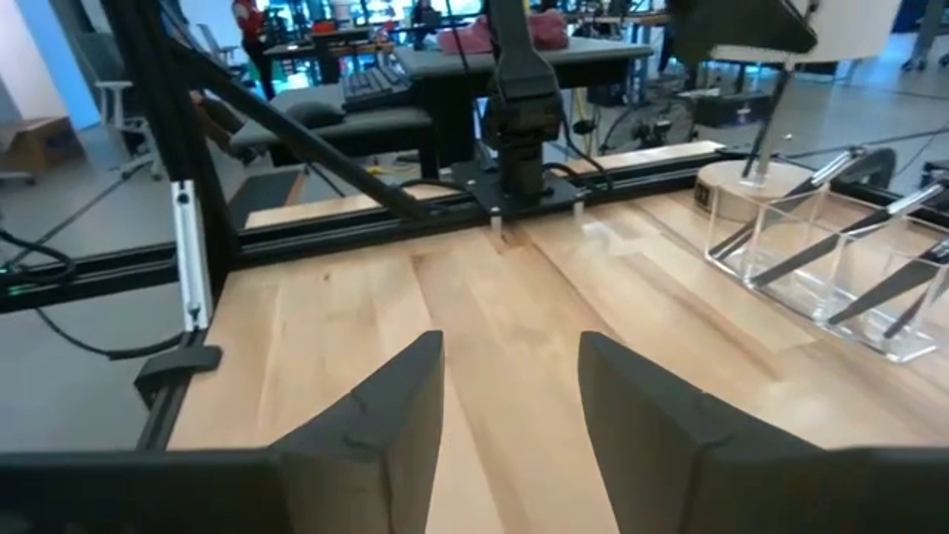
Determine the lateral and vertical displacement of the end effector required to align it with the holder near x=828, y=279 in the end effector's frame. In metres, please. 0.278 m right, then 0.087 m down.
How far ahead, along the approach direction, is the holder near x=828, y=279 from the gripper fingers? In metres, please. 0.264 m.
